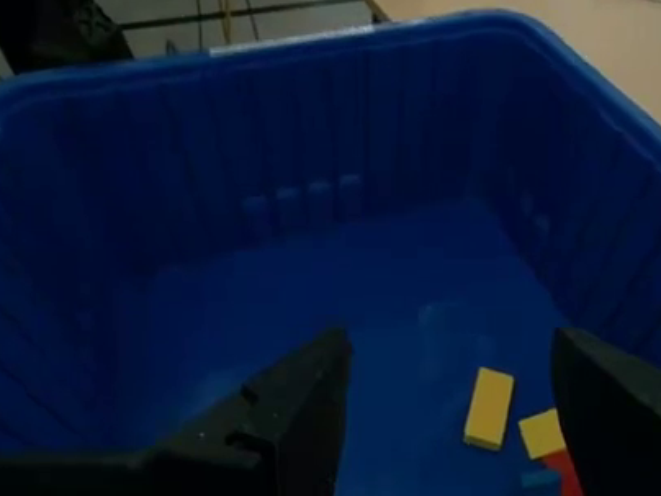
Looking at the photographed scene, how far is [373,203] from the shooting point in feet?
1.823

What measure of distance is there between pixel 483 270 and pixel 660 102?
0.459 m

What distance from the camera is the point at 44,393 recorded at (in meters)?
0.325

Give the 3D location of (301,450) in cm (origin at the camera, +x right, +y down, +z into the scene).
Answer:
(-0.4, 2.7, 7.3)

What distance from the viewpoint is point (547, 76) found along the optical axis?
42.4 cm

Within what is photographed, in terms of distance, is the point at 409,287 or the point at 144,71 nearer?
the point at 144,71

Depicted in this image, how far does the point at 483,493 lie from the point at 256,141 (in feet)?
1.101

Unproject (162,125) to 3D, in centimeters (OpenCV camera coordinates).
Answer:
(-12.9, -9.6, 43.7)

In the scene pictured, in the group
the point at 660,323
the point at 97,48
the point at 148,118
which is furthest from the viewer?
the point at 97,48

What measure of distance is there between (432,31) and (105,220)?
32.0cm

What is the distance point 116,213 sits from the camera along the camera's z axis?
0.479m

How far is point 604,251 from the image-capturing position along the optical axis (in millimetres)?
396

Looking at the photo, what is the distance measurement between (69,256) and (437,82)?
1.110 feet

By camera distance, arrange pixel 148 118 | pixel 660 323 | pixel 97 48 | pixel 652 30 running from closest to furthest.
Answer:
pixel 660 323
pixel 148 118
pixel 97 48
pixel 652 30

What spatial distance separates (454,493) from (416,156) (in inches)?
12.22

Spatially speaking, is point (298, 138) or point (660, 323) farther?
point (298, 138)

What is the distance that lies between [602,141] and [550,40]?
108 mm

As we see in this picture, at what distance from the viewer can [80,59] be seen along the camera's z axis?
0.528 metres

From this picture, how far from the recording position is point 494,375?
42.7cm

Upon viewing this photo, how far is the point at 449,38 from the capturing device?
1.477 feet

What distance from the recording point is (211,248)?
0.537 metres

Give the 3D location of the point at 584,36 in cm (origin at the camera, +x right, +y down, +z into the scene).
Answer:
(43.8, -36.5, 87.6)

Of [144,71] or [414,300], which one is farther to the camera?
[414,300]
